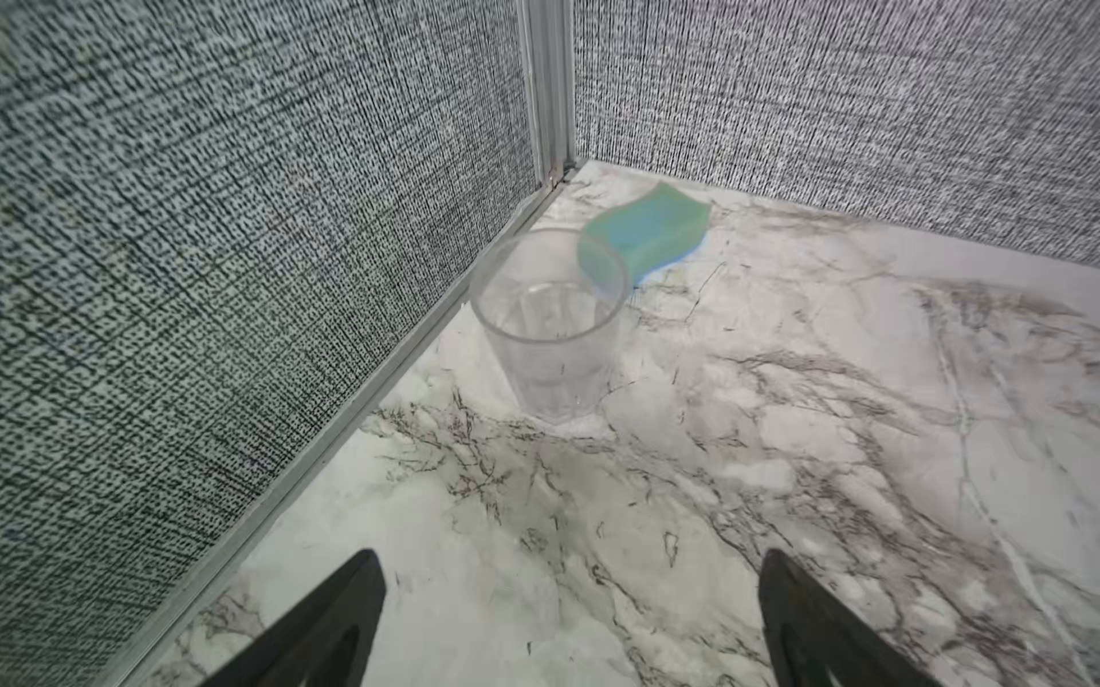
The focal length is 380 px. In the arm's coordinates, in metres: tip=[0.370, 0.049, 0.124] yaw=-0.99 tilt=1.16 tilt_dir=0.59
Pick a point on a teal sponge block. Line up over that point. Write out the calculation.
Teal sponge block: pixel (649, 235)
Where the gripper would land: (571, 636)
Gap right in the picture ≈ 0.070 m
Gap up in the picture ≈ 0.249 m
Picture right, in the arm's axes = (cos(yaw), sin(yaw)) = (cos(-0.99), sin(-0.99)) = (0.549, -0.836)
Picture up, in the arm's axes = (-sin(yaw), cos(yaw)) = (0.836, 0.549)
Move = gap right × picture right + gap up × picture up = 0.070 × (0.549, -0.836) + 0.249 × (0.836, 0.549) = (0.247, 0.078) m
Target = tip + move = (0.370, 0.049) + (0.247, 0.078) = (0.617, 0.127) m
Length of the move = √(0.247² + 0.078²) = 0.259 m
Already lined up (within 0.02 m)? 0.259 ≥ 0.02, so no
